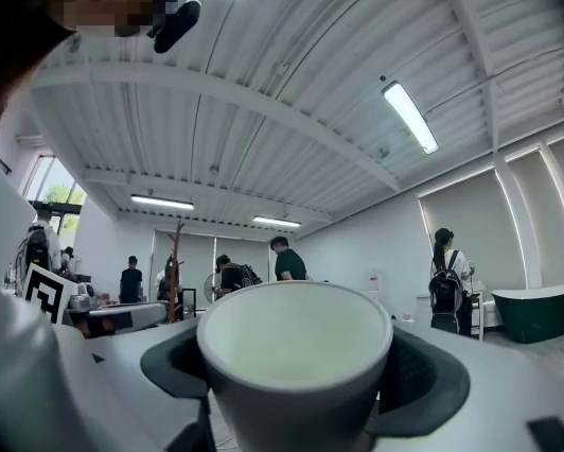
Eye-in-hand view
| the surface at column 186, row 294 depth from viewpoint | 3.72 m |
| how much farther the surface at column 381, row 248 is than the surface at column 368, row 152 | 1.14 m |
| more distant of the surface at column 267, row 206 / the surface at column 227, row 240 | the surface at column 227, row 240 |
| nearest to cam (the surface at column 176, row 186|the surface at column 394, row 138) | the surface at column 394, row 138 |
